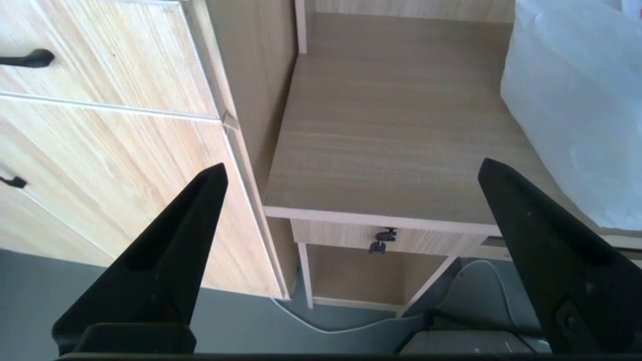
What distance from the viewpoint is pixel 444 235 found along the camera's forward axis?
0.486 meters

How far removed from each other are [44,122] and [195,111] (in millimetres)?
218

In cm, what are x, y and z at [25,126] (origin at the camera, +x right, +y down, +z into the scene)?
(-38.1, -8.0, 43.2)

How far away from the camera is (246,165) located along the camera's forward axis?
457 millimetres

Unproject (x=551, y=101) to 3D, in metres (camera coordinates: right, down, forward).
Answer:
(0.296, -0.110, 0.419)

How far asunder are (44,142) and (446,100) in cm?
60.2

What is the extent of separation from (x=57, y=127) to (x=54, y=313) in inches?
37.44

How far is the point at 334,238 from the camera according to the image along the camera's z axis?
526 mm

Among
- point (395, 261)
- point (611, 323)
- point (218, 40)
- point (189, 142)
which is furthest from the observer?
point (395, 261)

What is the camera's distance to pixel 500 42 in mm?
642

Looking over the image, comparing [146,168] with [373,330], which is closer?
[146,168]

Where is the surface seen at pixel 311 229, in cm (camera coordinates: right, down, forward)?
(-1.1, 6.2, 50.6)

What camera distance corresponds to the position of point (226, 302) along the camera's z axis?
1.065 meters

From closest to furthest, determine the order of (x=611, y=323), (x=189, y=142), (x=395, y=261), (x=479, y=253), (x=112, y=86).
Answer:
(x=611, y=323) < (x=112, y=86) < (x=189, y=142) < (x=479, y=253) < (x=395, y=261)

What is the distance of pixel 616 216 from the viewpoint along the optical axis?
0.383m

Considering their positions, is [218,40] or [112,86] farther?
[112,86]

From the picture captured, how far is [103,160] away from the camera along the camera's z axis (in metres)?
0.472

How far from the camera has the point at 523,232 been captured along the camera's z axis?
0.102 m

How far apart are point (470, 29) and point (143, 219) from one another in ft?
2.439

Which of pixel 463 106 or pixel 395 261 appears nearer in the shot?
pixel 463 106

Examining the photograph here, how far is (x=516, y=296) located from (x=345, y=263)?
569 mm

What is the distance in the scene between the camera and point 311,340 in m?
1.003

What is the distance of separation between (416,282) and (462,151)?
0.436 meters
